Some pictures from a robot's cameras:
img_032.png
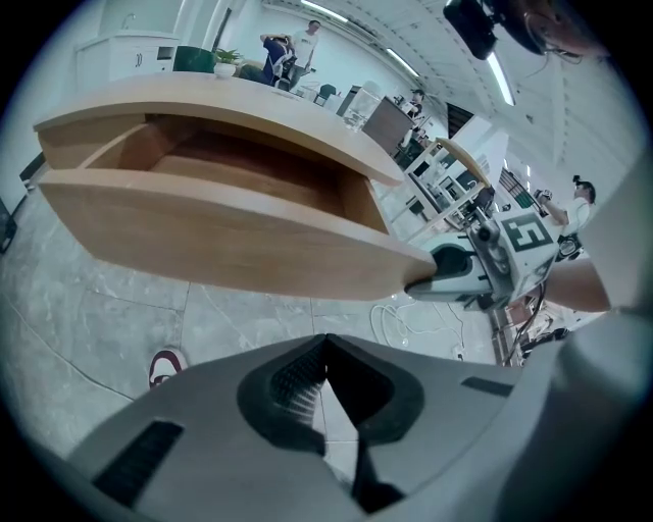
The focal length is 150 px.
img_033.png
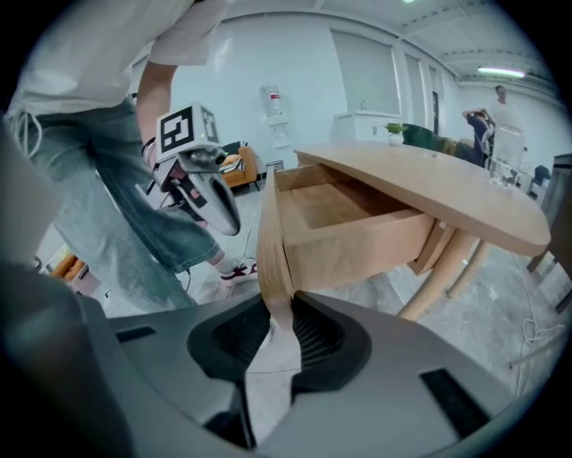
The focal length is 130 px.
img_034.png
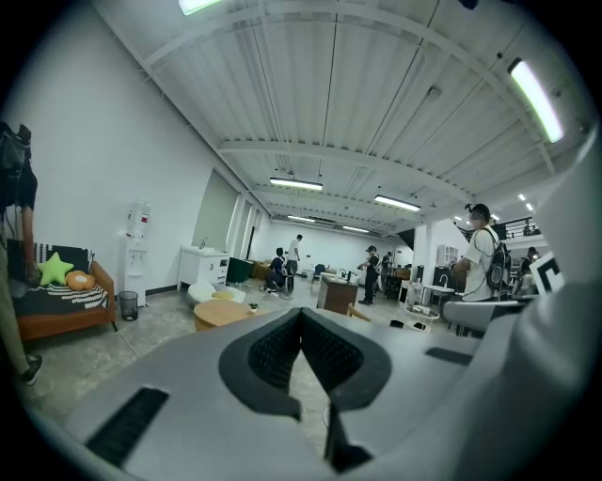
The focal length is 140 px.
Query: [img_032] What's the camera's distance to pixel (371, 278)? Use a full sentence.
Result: The camera sees pixel (371, 278) at a depth of 14.6 cm.
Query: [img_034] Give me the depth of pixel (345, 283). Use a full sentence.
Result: The distance from the camera to pixel (345, 283) is 211.8 cm.
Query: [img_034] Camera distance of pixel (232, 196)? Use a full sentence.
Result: The distance between the camera and pixel (232, 196) comes out to 359.4 cm.
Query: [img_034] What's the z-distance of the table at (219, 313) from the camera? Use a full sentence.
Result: The distance from the camera to the table at (219, 313) is 100.6 cm.
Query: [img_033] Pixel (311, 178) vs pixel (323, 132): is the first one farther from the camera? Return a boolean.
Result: false
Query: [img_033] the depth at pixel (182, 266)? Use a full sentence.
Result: The distance between the camera and pixel (182, 266) comes out to 39.3 cm.
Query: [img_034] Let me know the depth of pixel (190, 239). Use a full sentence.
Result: Pixel (190, 239) is at a depth of 220.9 cm.
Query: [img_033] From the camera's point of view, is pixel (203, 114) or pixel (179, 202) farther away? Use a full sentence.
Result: Of pixel (179, 202) and pixel (203, 114), the more remote from the camera is pixel (179, 202).
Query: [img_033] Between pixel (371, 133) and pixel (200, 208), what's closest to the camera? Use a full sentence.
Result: Of pixel (371, 133) and pixel (200, 208), the camera is closer to pixel (200, 208).
